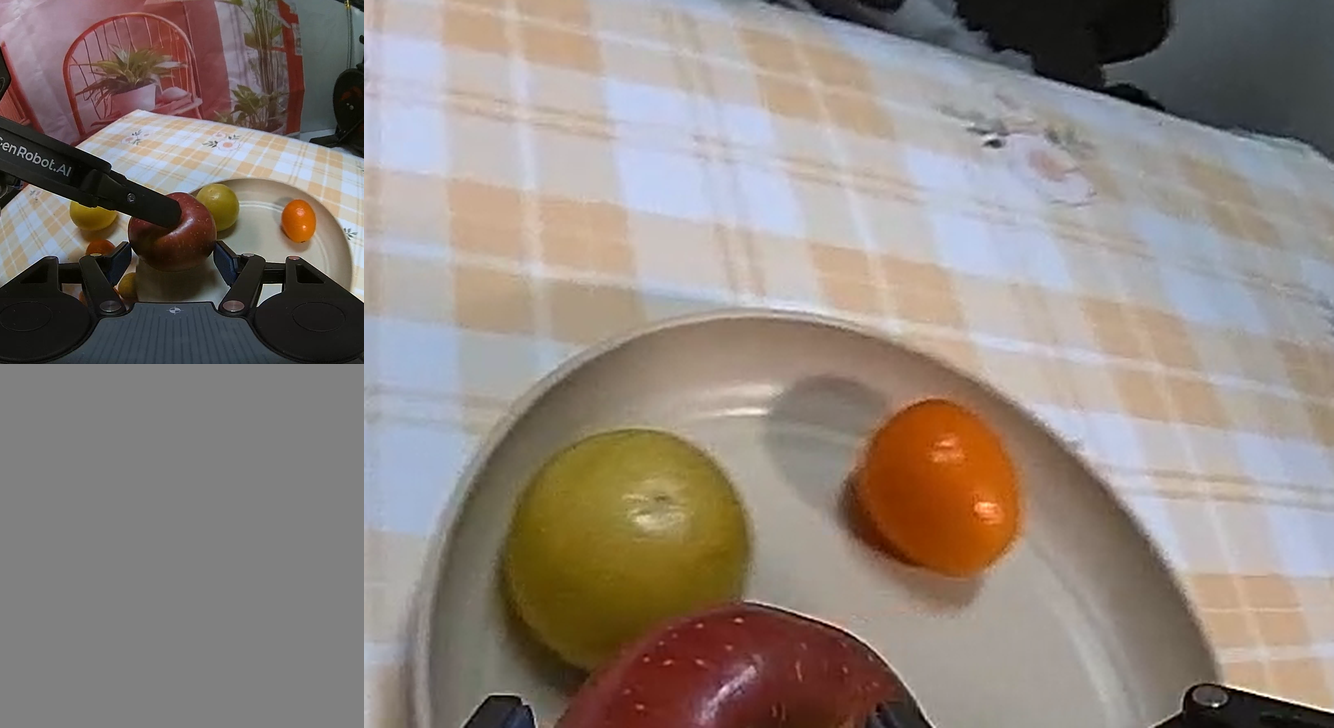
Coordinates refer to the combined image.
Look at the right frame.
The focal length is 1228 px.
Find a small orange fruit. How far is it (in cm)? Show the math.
Position in the image: (938, 480)
Opposite edges: (866, 442), (1018, 538)
Size in the image = √((1018 - 866)² + (538 - 442)²) = 180 px
Real size ≈ 4.2 cm
Depth = focal length · real size / size in the image = 1228 · 4.2 / 180 = 28.7 cm
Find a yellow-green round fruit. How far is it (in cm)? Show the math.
Position in the image: (625, 542)
Opposite edges: (504, 600), (731, 483)
Size in the image = √((731 - 504)² + (600 - 483)²) = 255 px
Real size ≈ 4.8 cm
Depth = focal length · real size / size in the image = 1228 · 4.8 / 255 = 23.1 cm
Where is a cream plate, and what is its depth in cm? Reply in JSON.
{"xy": [1095, 591], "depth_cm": 29.8}
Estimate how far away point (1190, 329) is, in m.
0.411
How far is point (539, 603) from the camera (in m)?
0.223
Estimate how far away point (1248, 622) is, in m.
0.338
